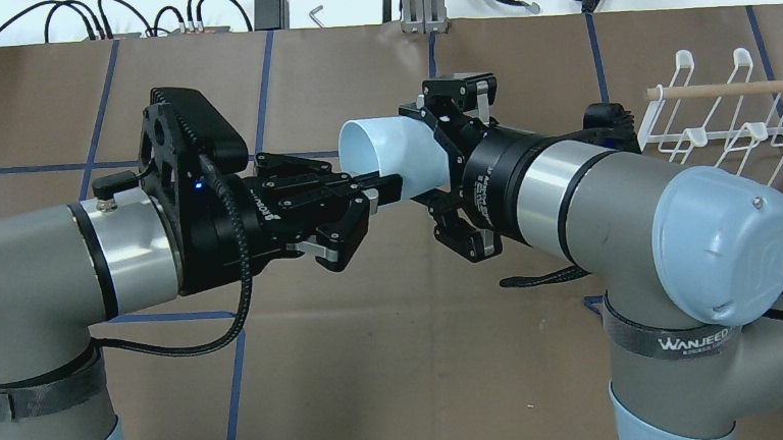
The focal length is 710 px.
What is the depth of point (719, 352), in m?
0.407
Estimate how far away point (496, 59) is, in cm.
104.4
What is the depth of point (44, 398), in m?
0.423
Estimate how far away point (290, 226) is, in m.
0.483
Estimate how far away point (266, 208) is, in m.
0.495
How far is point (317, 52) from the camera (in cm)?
107.2
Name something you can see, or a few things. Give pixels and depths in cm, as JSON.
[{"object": "black power adapter", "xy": [270, 7], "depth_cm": 120.5}]
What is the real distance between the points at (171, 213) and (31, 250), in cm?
7.9
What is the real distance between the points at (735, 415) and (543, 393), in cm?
39.9
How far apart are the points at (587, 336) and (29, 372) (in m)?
0.619
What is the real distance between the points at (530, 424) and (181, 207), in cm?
51.4
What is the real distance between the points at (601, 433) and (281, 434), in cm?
36.6
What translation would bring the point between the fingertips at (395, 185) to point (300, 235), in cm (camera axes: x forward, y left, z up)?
-7.9, 6.1, -4.8
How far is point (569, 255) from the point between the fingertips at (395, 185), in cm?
17.9
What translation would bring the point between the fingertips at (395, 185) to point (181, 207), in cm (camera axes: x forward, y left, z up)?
-13.5, 12.2, -3.8
